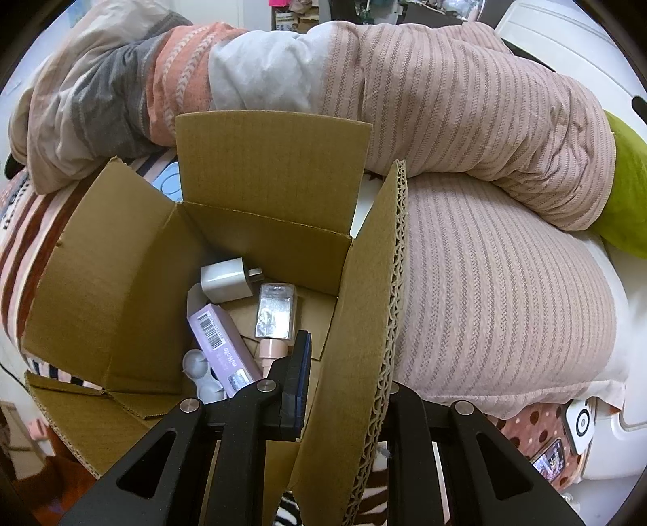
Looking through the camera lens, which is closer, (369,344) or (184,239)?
(369,344)

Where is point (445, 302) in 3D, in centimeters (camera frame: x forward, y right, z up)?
(17.9, 9.7, -2.0)

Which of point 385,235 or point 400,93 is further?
point 400,93

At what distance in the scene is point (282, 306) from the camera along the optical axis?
8.70 inches

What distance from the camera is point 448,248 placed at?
20.3 centimetres

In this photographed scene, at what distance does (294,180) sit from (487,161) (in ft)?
0.699

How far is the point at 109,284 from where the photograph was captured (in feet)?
0.401

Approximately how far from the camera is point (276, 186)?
0.145 metres

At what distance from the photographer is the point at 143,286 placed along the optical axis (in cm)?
14.9

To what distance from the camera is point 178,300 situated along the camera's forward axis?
194 millimetres

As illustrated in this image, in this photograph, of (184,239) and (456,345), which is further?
(184,239)

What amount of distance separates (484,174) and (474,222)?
79 mm

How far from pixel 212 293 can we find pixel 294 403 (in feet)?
0.553

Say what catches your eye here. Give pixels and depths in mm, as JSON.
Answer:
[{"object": "rolled pink striped blanket", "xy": [464, 101], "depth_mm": 160}]

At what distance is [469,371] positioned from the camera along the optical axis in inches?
6.15

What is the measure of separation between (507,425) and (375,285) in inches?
11.68

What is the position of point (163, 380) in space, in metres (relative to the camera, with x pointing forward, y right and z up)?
(0.175, -0.141, -0.092)

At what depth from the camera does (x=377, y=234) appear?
9.8cm
